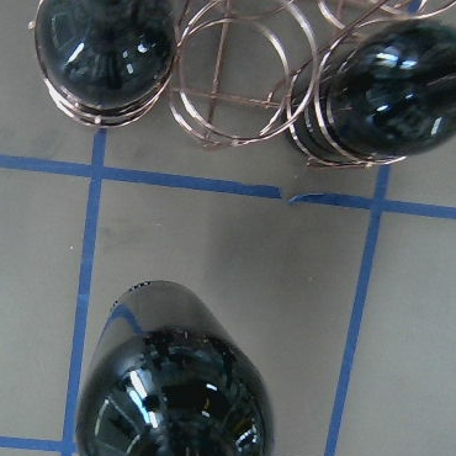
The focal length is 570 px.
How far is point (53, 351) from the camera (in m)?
0.48
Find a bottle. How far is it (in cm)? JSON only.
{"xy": [404, 91], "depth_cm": 29.4}
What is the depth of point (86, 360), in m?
0.49
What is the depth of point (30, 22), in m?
0.43
